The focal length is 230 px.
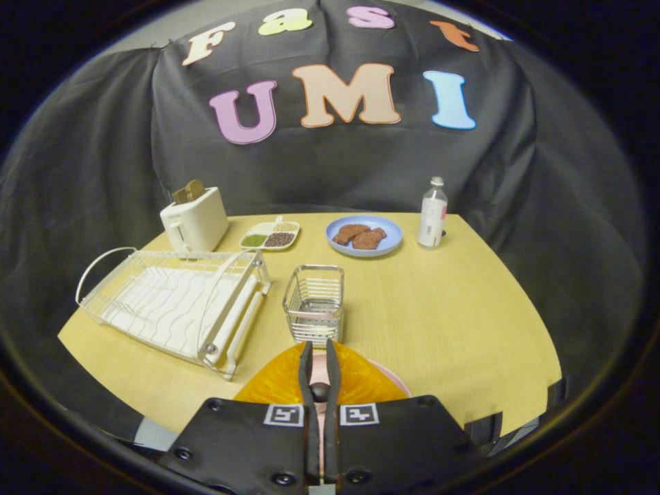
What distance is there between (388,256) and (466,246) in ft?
0.805

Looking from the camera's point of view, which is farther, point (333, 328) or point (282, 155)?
point (282, 155)

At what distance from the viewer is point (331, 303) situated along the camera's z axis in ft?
1.357

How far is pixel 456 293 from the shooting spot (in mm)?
415

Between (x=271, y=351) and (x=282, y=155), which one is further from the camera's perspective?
(x=282, y=155)

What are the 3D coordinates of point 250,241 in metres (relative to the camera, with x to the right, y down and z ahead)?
(-0.240, -0.022, 0.654)

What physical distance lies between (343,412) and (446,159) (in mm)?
891

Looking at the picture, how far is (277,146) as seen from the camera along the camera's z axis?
79.0 centimetres

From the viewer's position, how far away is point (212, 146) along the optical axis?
0.801 meters

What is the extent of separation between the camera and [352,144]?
74.9 centimetres

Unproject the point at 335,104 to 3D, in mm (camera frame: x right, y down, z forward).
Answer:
(29, -601, 662)

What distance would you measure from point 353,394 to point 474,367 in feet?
1.079

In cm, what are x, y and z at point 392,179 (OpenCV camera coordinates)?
(23.9, -29.7, 79.5)

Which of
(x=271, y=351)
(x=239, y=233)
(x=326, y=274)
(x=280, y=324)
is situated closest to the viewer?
(x=271, y=351)

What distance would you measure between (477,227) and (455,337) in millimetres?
674

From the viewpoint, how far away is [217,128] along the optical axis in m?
0.748

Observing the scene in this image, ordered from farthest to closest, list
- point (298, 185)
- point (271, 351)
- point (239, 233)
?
point (298, 185) → point (239, 233) → point (271, 351)

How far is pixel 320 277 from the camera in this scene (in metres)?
0.503

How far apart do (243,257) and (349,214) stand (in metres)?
0.437

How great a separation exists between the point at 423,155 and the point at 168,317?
0.961 meters

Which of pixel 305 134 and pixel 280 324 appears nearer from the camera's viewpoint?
pixel 280 324

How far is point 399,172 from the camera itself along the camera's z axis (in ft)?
2.545

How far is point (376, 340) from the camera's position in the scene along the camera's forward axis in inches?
13.64
